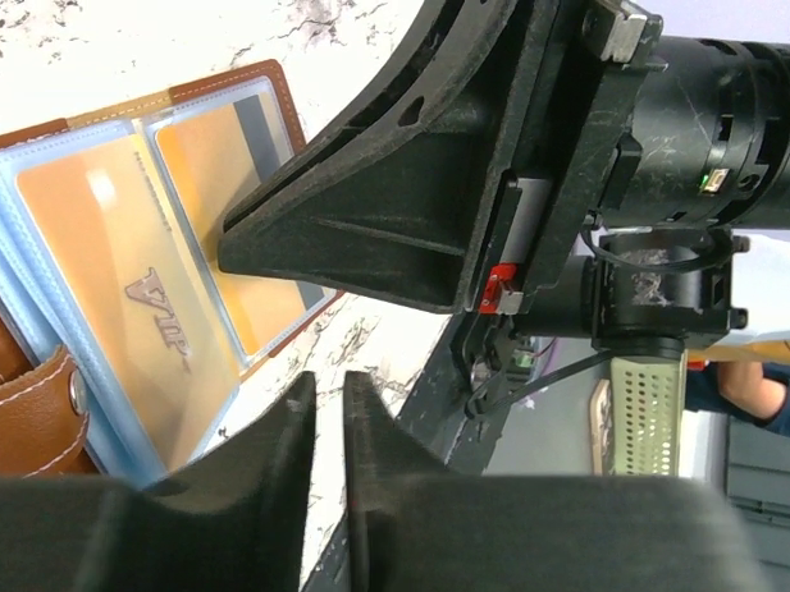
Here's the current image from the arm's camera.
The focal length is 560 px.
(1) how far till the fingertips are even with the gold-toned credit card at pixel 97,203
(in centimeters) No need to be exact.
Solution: 3 cm.
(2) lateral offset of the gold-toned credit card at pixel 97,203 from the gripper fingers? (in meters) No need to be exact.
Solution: 0.06 m left.
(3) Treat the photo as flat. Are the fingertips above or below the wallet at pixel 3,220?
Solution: Below.
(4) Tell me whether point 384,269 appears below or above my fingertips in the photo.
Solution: Above.
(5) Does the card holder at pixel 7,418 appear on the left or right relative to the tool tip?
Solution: Left.
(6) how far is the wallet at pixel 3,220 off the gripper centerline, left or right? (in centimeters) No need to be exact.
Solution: 7 cm left.
